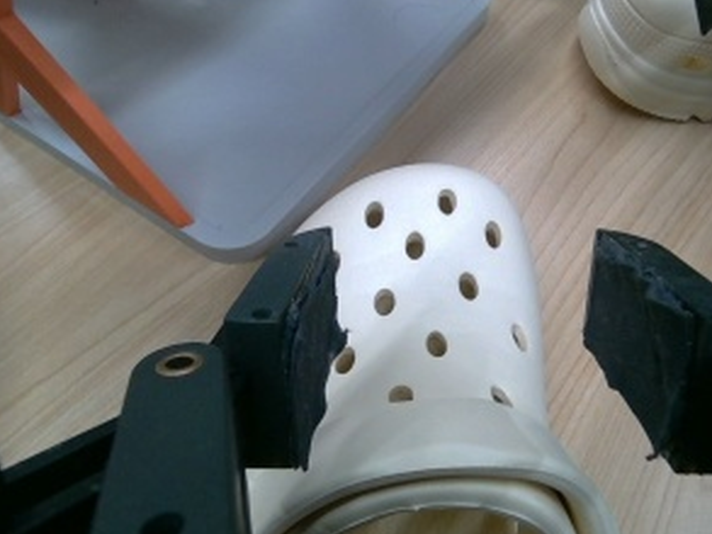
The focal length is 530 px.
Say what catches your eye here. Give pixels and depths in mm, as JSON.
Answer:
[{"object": "clog", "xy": [431, 290], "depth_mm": 151}]

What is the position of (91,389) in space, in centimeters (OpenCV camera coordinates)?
(-9.7, 4.5, 20.5)

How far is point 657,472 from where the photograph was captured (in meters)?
0.186

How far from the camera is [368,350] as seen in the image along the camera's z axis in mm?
138

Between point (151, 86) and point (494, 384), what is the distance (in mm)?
235

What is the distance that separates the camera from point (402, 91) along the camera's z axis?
277 millimetres

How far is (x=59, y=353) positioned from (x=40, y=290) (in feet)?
0.104

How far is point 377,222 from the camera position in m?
0.171

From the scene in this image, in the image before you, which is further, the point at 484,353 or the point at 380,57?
the point at 380,57

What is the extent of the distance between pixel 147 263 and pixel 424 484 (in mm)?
171

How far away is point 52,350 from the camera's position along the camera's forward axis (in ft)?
0.698

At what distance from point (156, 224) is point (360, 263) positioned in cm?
12.4

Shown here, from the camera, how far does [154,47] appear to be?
11.52 inches

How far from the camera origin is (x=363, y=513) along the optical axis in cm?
9.2

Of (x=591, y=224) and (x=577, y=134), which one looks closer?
(x=591, y=224)

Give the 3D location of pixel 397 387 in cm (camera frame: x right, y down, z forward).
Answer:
(1.1, 3.0, 12.9)

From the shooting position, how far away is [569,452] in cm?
19.0

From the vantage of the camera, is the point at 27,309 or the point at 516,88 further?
the point at 516,88
